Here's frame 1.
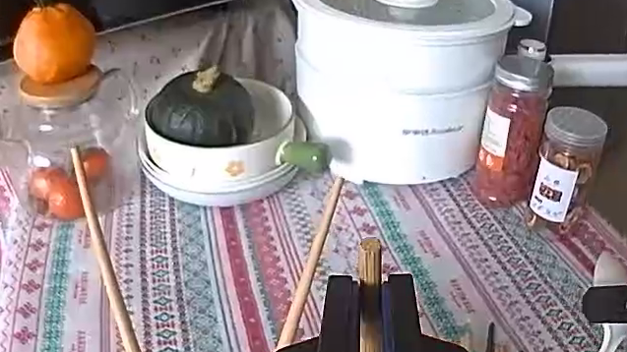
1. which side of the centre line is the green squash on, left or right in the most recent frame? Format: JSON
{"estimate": "left"}
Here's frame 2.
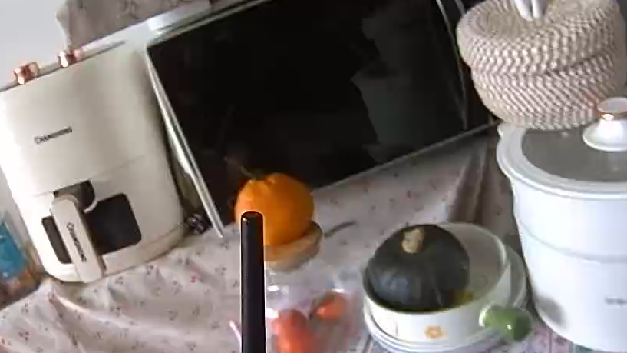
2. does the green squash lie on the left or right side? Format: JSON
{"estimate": "right"}
